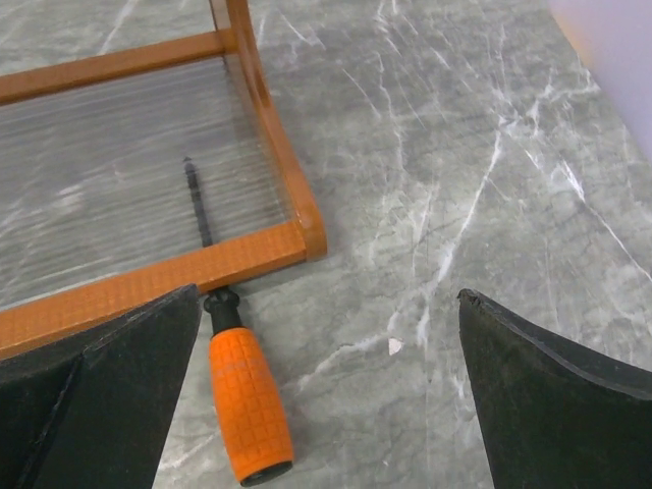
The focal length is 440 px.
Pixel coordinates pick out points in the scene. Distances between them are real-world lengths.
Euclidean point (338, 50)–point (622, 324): 264 mm
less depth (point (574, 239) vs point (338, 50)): point (574, 239)
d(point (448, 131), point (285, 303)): 161 mm
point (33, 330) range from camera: 199 mm
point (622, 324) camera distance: 226 mm
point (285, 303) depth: 232 mm
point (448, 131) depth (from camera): 294 mm
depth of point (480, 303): 125 mm
